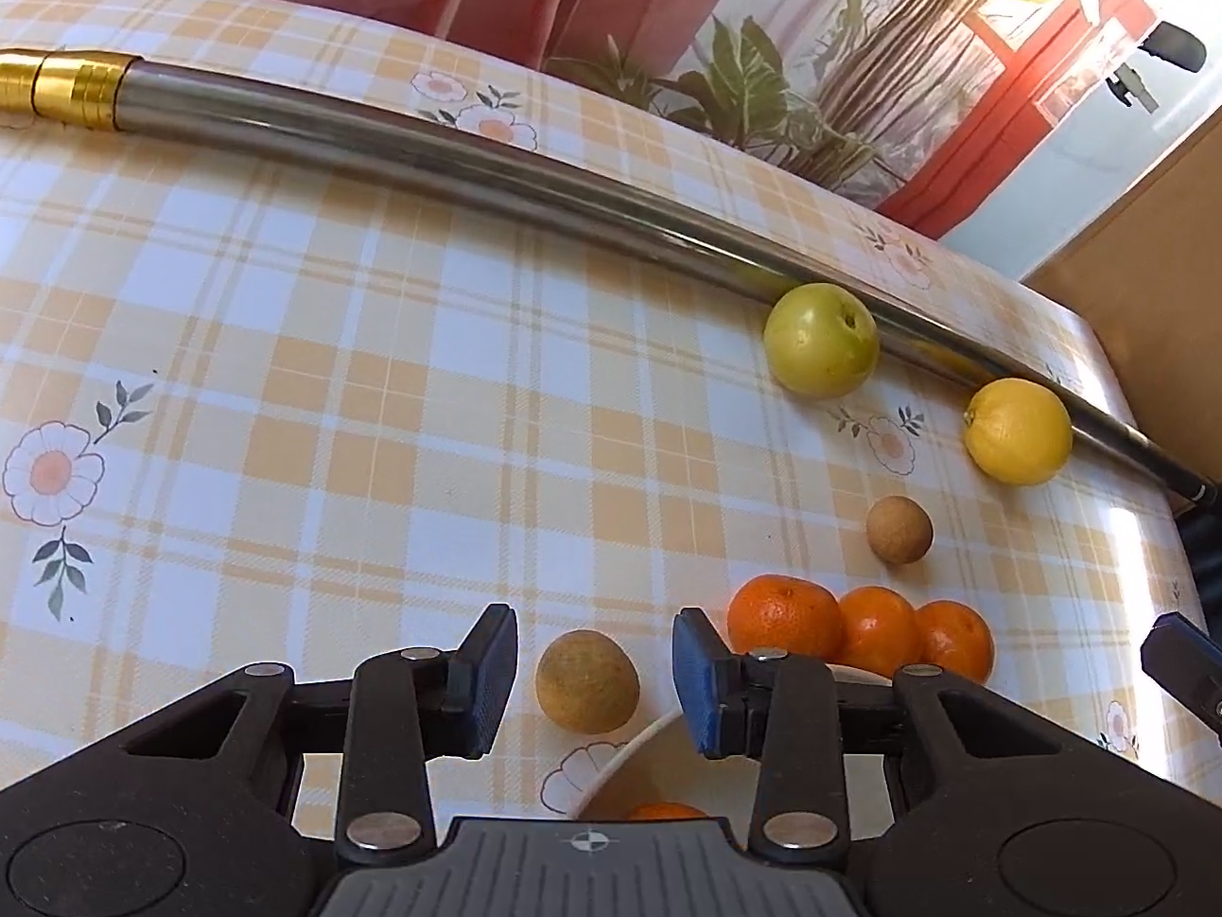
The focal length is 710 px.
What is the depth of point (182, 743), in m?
0.073
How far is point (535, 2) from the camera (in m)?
0.559
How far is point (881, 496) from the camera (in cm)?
28.5
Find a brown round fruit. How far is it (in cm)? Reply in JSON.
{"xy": [585, 680], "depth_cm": 17.3}
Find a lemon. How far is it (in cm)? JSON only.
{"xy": [1017, 430], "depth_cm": 29.7}
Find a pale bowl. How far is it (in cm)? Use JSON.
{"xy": [626, 754], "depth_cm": 15.6}
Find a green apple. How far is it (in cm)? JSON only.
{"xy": [820, 339], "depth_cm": 26.3}
